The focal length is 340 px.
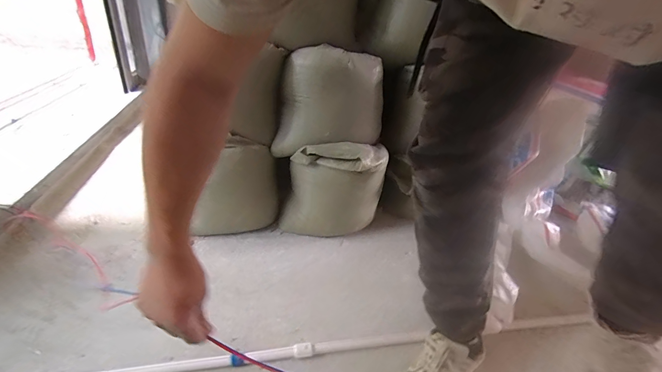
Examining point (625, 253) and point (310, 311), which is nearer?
point (625, 253)

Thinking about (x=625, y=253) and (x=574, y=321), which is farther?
(x=574, y=321)

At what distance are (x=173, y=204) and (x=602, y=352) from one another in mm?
919

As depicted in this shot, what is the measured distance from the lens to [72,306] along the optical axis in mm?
796

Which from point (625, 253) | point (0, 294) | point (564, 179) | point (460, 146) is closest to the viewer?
point (625, 253)

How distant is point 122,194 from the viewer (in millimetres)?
1382

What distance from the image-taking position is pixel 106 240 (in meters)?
1.03

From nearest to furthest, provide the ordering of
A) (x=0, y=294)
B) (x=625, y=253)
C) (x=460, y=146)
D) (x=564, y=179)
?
(x=625, y=253) → (x=460, y=146) → (x=0, y=294) → (x=564, y=179)

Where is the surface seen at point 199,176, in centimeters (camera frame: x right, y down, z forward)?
(-16.1, -1.1, 41.2)

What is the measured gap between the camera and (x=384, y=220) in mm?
1136

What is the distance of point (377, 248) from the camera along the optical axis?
1.06m

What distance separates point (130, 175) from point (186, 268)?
4.089 ft

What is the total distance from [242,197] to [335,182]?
28.8 cm

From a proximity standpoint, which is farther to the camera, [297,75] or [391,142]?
[391,142]

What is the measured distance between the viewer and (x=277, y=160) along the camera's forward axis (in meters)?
1.04

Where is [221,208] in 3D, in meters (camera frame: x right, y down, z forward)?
(-0.318, 0.066, 0.977)

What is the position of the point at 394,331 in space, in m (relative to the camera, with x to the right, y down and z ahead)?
(0.151, 0.346, 0.796)

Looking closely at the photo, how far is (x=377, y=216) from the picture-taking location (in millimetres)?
1145

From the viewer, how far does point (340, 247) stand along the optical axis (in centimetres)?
106.8

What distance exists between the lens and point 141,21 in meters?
2.17

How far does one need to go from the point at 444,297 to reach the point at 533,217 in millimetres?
738

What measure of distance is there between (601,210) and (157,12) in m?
2.82

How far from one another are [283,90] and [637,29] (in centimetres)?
81.4
